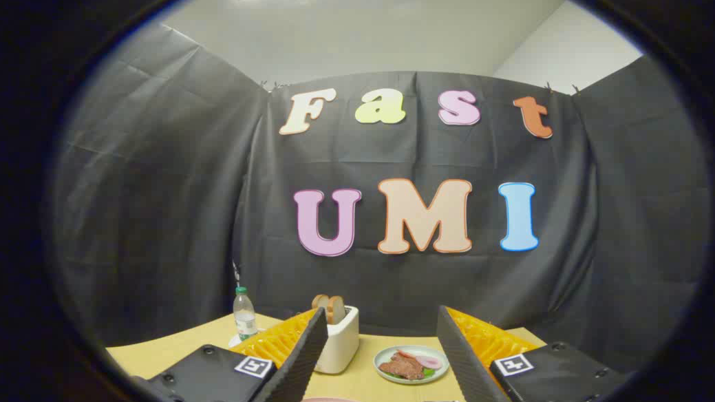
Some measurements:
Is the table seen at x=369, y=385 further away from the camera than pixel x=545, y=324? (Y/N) N
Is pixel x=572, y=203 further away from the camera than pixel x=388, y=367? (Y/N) Y
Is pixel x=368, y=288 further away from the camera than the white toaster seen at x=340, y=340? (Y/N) Y
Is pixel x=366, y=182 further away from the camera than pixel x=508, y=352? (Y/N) Y
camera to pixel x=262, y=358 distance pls ~7.0 centimeters
